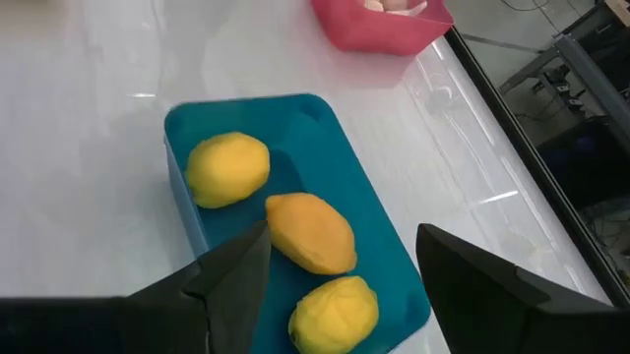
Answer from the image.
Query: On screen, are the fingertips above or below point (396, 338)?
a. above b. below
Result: a.
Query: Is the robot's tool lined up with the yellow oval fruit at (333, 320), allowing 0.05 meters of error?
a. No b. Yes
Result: a.
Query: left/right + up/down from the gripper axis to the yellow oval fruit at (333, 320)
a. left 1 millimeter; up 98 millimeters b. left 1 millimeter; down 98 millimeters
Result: b.
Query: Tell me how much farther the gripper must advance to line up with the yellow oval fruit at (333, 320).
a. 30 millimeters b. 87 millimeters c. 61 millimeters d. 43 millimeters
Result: c.
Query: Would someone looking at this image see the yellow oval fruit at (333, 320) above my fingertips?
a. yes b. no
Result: b.
